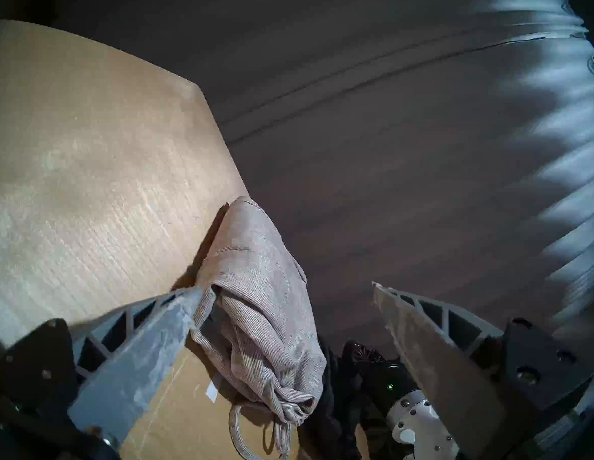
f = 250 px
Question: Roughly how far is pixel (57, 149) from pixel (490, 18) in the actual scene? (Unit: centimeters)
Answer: 144.1 centimeters

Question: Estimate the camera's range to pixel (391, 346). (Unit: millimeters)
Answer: 1295 millimeters

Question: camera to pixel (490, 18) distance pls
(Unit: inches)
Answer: 30.0 inches

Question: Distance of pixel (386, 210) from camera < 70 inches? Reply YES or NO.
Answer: YES

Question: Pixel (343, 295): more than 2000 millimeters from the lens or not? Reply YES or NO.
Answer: NO

